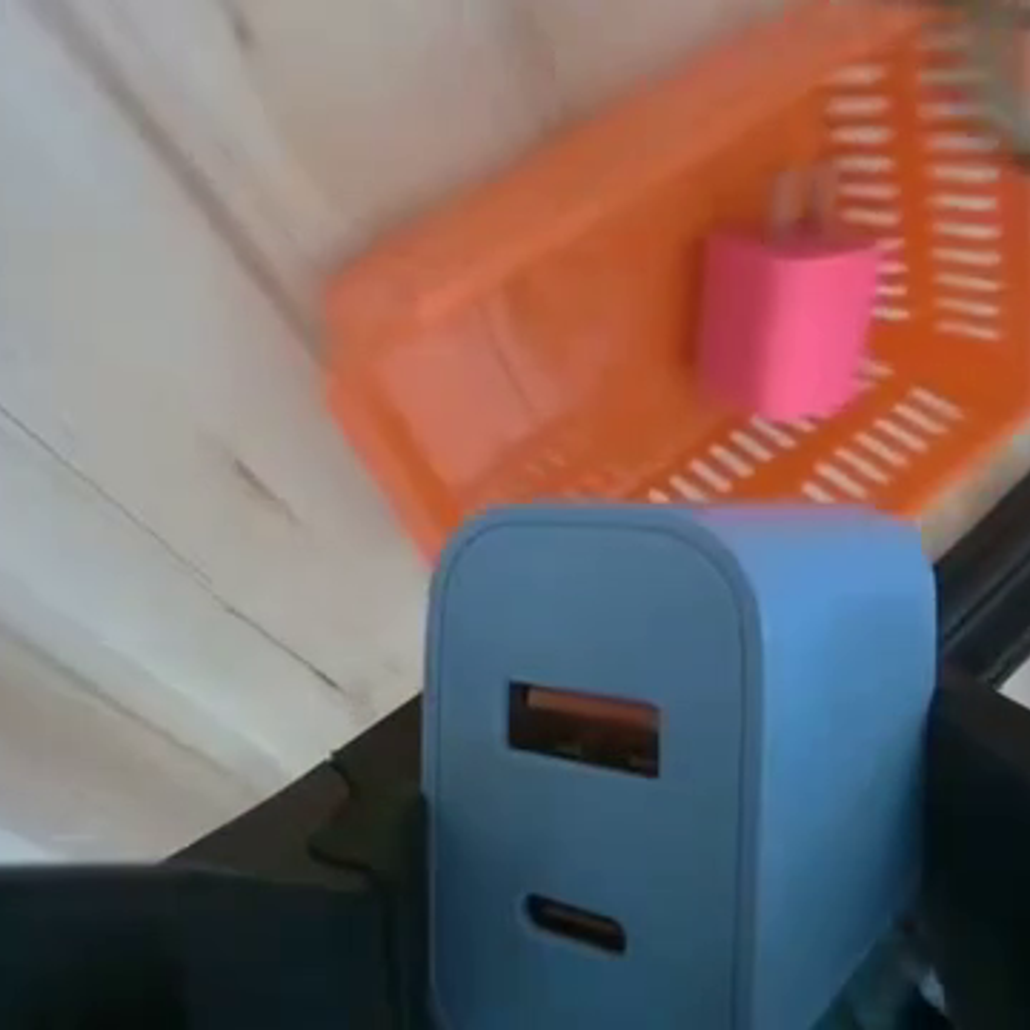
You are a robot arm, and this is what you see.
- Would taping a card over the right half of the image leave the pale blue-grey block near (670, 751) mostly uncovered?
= no
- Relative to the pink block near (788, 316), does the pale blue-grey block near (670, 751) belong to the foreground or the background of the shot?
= the foreground
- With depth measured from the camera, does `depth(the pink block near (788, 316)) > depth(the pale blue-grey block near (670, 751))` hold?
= yes
